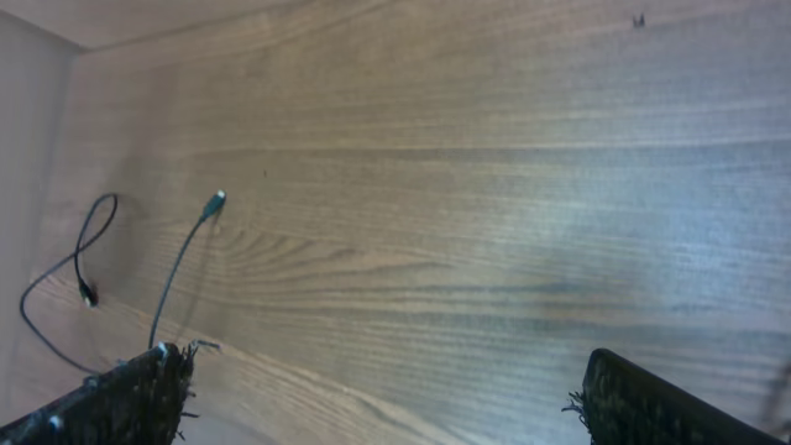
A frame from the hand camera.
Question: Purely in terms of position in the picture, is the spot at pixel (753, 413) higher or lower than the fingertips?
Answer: Lower.

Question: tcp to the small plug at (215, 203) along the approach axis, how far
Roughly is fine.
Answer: 14 inches.

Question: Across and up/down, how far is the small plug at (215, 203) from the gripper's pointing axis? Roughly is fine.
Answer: Left: 8 inches, down: 4 inches.

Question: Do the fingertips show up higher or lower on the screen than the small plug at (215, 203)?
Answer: Lower.

